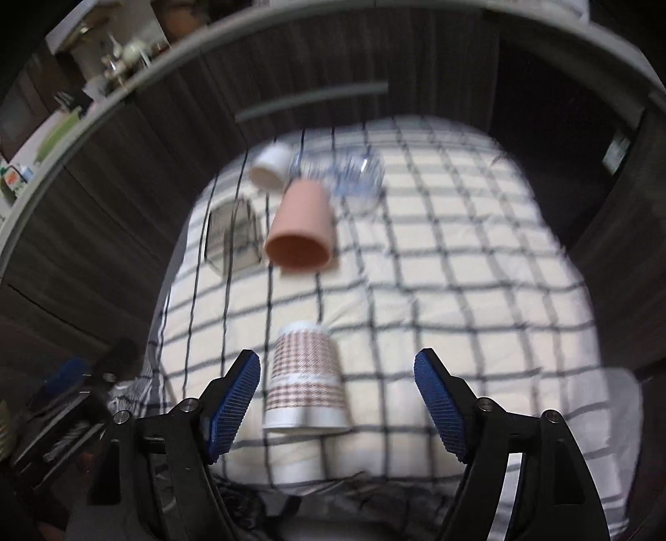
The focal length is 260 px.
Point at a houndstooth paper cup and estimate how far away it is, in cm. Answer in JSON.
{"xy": [306, 377], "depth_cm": 18.9}
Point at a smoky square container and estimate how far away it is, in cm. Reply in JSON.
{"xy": [233, 233], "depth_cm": 33.3}
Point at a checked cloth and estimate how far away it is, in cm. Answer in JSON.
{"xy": [458, 291], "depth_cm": 26.0}
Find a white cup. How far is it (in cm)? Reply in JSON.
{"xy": [271, 167], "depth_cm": 33.6}
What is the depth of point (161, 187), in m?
0.878
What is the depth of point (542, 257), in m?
0.252
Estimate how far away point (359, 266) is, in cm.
29.9
